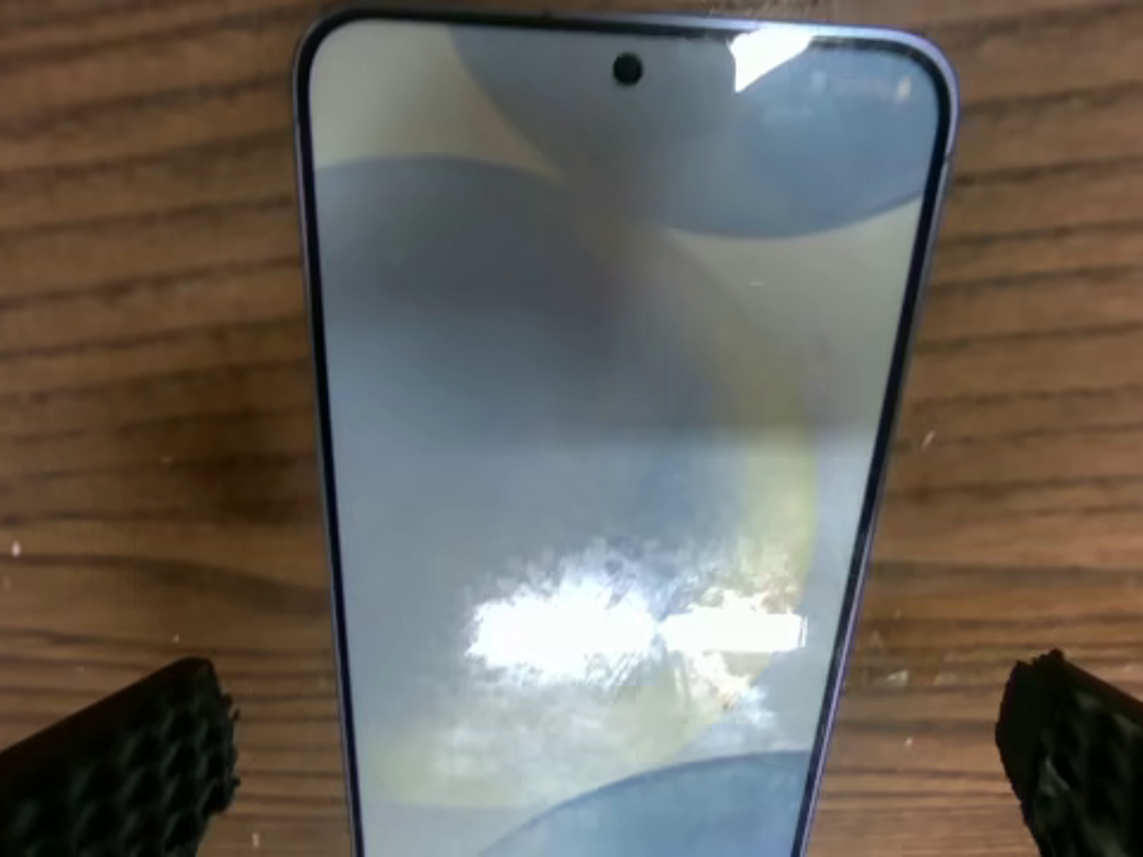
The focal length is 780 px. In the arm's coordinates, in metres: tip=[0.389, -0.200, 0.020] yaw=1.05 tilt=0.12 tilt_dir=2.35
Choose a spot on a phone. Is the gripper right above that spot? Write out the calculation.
Phone: pixel (622, 198)
Where the gripper would land: (589, 623)
Gap right in the picture ~ 0.003 m
Gap up in the picture ~ 0.058 m
Picture right, in the arm's axes = (cos(yaw), sin(yaw)) = (cos(1.05), sin(1.05)) = (0.498, 0.867)
Picture up, in the arm's axes = (-sin(yaw), cos(yaw)) = (-0.867, 0.498)
Move = gap right * picture right + gap up * picture up = 0.003 * (0.498, 0.867) + 0.058 * (-0.867, 0.498) = (-0.049, 0.031) m
Target = tip + move = (0.389, -0.200) + (-0.049, 0.031) = (0.340, -0.169) m
Distance to move = sqrt((-0.049)**2 + 0.031**2) = 0.058 m
Lined up (within 0.02 m)? 0.058 >= 0.02, so no
